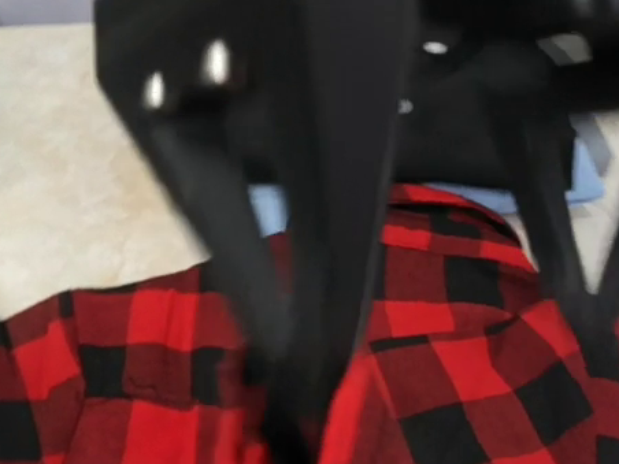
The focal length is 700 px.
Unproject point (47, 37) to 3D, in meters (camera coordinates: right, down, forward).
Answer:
(-0.232, -0.174, 0.591)

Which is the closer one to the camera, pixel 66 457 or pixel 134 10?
pixel 134 10

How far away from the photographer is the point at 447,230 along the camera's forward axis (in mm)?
445

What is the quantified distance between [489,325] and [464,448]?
8.9 centimetres

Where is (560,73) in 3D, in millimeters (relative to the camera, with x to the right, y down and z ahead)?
(68, -44, 181)

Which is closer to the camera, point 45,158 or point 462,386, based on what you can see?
point 462,386

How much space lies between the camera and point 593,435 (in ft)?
1.180

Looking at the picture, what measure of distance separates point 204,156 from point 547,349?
32.9 centimetres

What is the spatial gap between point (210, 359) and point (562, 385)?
0.659 ft

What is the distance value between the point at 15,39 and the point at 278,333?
1.849ft

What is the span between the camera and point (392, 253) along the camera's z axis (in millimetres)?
431

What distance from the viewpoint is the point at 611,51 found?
0.550 ft

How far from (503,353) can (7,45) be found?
0.479 meters

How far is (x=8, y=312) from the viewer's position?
0.392m

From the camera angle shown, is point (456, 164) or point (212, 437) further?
point (456, 164)

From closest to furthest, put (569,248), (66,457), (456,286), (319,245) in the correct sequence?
(319,245)
(569,248)
(66,457)
(456,286)

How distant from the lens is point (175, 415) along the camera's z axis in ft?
1.138

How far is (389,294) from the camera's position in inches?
16.40

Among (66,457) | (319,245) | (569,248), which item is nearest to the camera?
(319,245)

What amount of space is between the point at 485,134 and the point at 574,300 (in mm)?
293

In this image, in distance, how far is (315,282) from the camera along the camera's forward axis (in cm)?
10.7

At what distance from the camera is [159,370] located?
1.195 ft

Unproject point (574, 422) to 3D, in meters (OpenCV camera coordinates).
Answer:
(0.148, 0.105, 0.365)
